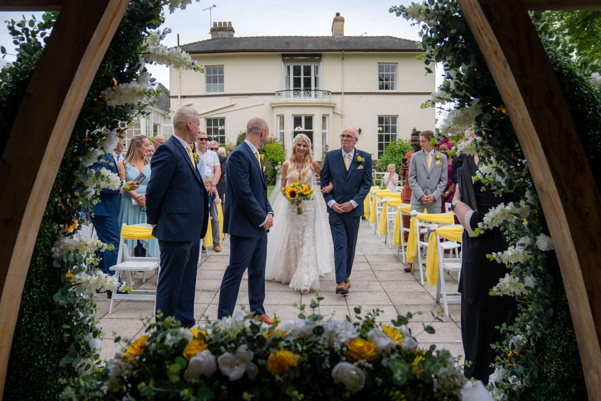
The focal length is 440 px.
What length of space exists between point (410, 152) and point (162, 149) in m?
6.55

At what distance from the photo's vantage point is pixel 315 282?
19.9ft

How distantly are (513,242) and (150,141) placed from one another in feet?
17.7

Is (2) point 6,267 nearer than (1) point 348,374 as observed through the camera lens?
No

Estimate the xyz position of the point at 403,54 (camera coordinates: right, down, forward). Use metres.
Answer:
(6.06, -8.63, 26.14)

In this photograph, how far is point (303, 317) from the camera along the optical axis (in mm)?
1749

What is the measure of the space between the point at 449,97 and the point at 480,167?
0.53 meters

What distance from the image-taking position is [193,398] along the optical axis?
55.4 inches

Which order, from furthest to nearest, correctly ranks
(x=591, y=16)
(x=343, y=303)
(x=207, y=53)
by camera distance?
(x=207, y=53) > (x=591, y=16) > (x=343, y=303)

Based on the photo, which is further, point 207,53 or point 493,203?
point 207,53

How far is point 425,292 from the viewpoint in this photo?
5859mm

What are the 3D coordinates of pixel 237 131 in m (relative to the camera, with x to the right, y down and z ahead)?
(-3.81, -4.19, 26.83)

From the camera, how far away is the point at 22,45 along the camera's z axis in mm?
2098

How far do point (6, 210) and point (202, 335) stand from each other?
981mm

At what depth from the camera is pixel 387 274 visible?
682 cm

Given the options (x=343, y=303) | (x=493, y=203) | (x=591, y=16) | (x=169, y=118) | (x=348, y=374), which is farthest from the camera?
(x=169, y=118)

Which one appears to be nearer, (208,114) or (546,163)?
(546,163)

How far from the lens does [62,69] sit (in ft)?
6.00

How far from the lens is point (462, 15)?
7.18ft

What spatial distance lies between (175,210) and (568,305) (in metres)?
2.97

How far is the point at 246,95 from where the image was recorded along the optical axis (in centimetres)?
2672

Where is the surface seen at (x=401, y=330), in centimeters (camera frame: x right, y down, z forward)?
(40, 52, 177)

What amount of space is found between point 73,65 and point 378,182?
51.6ft
